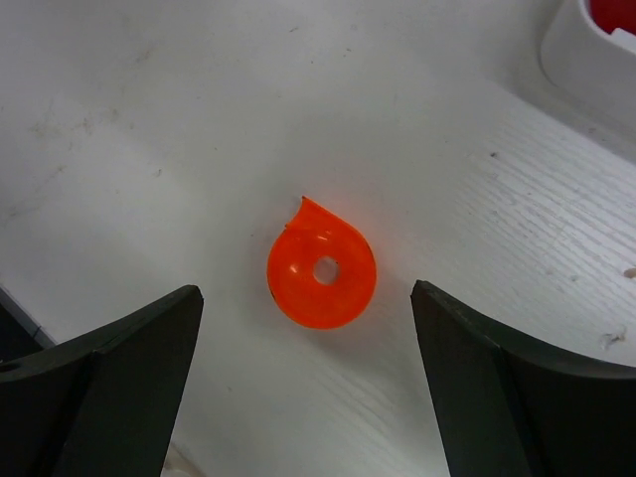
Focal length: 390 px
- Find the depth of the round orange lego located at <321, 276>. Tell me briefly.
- Around 17.9 centimetres.
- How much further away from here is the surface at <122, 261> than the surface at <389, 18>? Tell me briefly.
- 3.5 centimetres farther.
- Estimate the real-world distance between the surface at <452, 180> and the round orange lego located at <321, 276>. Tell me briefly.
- Around 7.1 centimetres.
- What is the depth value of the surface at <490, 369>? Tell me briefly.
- Its depth is about 8.2 centimetres.
